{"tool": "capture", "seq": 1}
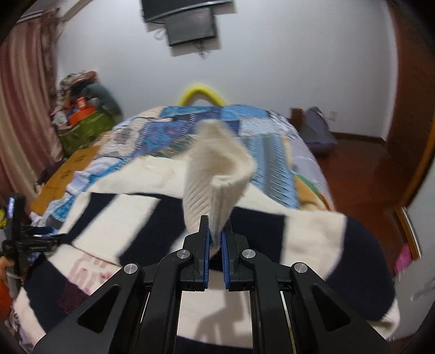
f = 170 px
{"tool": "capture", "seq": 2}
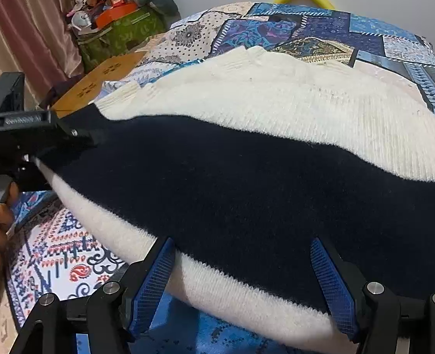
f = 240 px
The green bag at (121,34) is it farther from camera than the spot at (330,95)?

yes

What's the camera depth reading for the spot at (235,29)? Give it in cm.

53 centimetres

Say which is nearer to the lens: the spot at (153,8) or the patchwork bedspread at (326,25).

the patchwork bedspread at (326,25)

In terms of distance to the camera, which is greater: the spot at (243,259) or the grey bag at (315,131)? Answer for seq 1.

the grey bag at (315,131)

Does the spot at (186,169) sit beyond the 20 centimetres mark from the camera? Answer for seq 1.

yes

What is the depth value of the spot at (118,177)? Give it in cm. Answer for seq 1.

32 centimetres

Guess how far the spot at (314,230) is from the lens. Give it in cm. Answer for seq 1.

20 centimetres

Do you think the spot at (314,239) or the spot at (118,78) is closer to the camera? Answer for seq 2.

the spot at (314,239)

